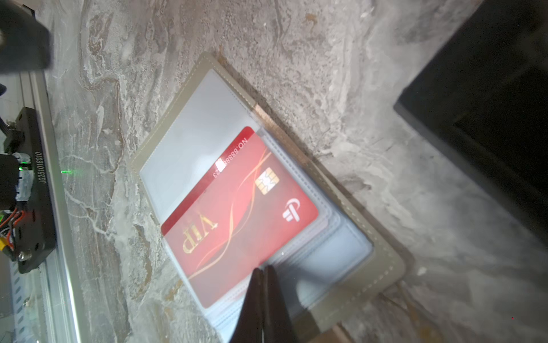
Tell me how far into the scene the red VIP card at 237,213 sits, measured from the camera.
Answer:
Around 10.1 centimetres.
Estimate depth: the spot at pixel 376,172.
Answer:
Close to 8.8 centimetres.
Give me the range from the camera to the spot at pixel 273,31.
Answer:
11.8 centimetres, roughly.
Is the spot at pixel 166,166 more than 20 centimetres from where the picture was taken? (yes/no)
Answer:
No
Work out how far the spot at pixel 178,237 is from the camera's viewpoint.
Answer:
It's roughly 11.6 centimetres from the lens.
